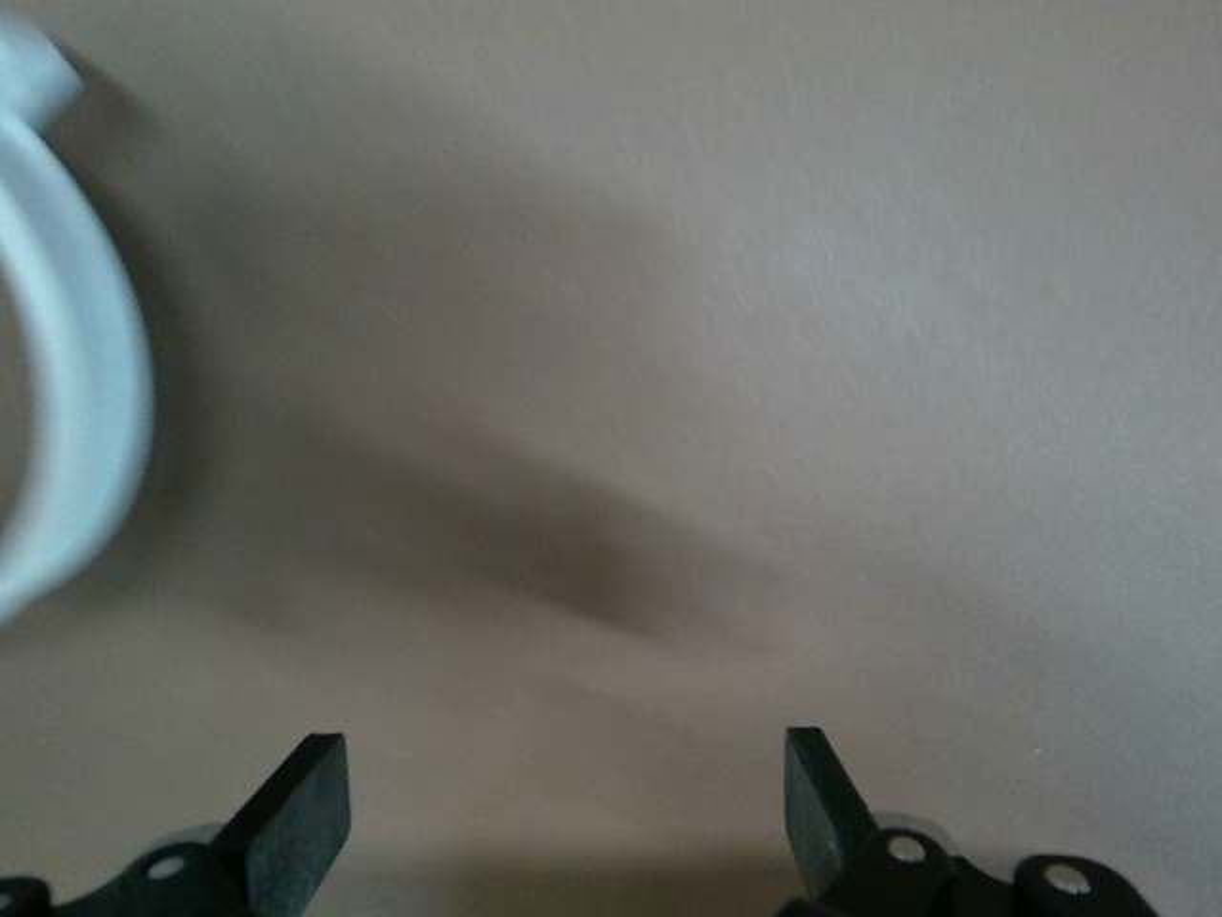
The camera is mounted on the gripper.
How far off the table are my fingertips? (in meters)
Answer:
0.051 m
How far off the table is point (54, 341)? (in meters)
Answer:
0.024 m
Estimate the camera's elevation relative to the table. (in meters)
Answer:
0.189 m
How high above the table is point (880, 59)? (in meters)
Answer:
0.000 m
